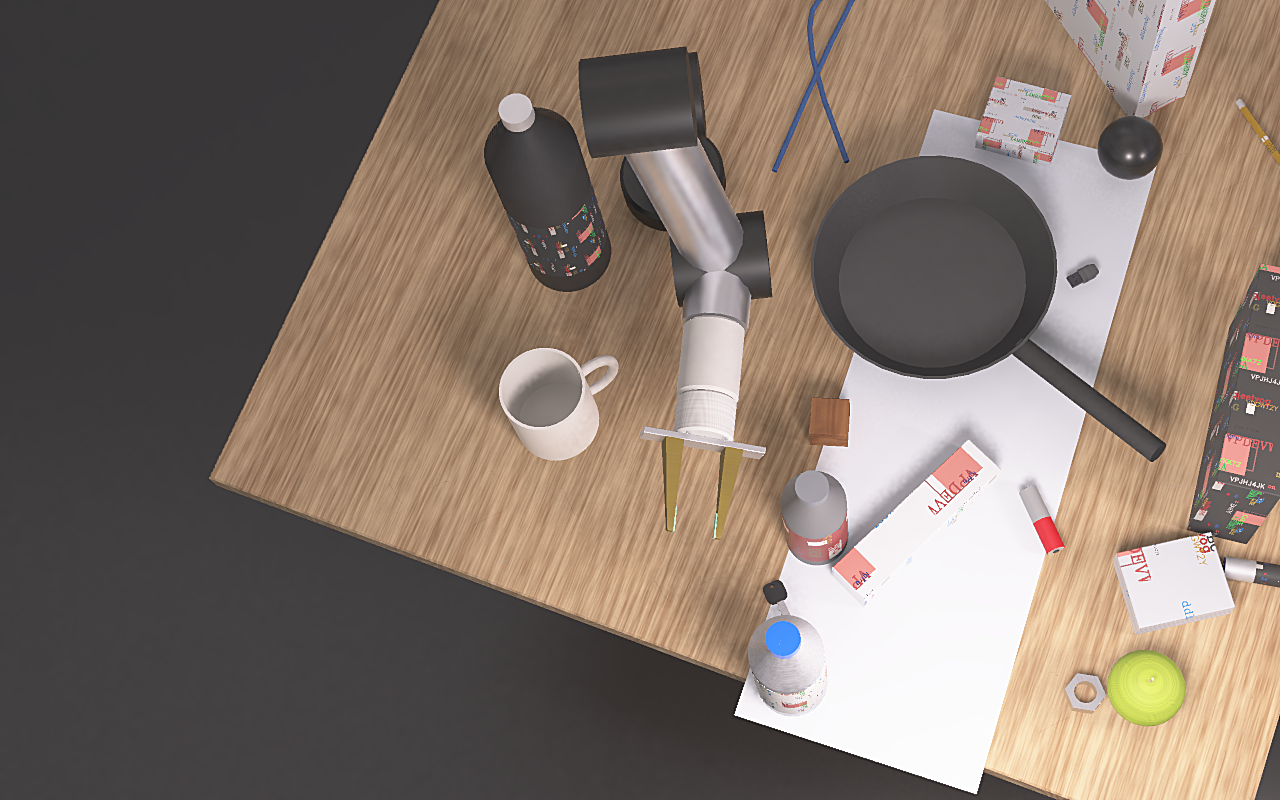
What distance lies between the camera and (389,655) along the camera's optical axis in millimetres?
2706

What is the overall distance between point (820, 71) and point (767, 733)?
3.450 feet

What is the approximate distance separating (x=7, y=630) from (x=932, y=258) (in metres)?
1.641

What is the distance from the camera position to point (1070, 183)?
1870mm

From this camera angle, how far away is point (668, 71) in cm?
149.2

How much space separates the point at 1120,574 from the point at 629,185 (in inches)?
24.54

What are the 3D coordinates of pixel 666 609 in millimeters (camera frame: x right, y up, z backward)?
(26, -202, -1771)

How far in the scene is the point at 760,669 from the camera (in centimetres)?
159.7

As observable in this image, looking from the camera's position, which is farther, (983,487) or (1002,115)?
(1002,115)

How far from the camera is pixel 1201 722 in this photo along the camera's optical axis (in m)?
1.677

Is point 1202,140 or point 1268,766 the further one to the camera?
point 1268,766

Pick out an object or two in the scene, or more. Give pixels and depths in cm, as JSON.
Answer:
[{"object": "box", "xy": [916, 523], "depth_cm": 173.4}, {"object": "block", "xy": [829, 422], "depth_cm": 177.6}]

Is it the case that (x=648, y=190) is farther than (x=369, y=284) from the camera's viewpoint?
No

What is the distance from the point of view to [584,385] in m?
1.757

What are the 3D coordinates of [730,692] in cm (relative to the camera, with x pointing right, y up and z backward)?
(12.9, -41.8, -262.8)

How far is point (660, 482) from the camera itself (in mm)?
1815

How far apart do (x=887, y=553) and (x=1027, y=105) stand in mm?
495

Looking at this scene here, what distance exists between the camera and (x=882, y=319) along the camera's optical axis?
1840 millimetres
